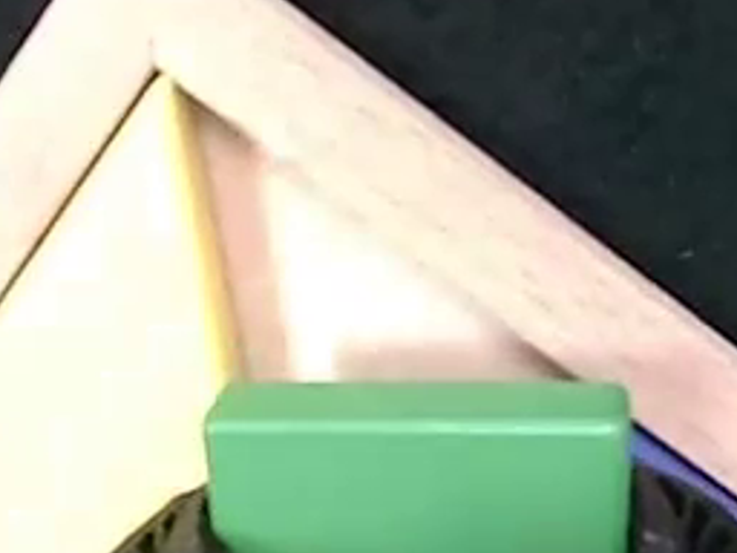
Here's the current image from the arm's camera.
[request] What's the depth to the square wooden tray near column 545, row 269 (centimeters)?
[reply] 12.9
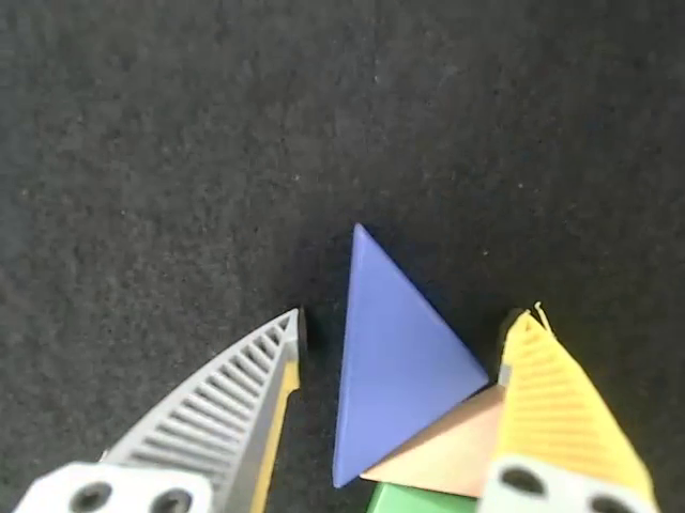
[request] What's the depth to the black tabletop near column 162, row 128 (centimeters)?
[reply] 10.0
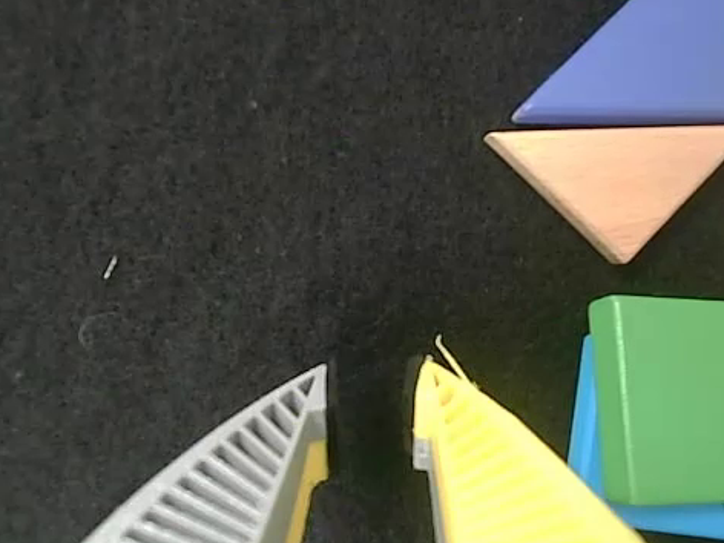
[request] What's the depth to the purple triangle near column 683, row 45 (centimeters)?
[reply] 12.7
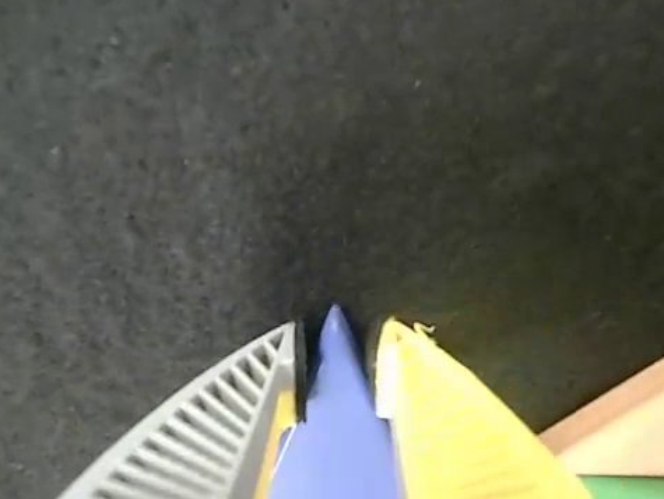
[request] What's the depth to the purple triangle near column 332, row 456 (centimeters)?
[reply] 12.1
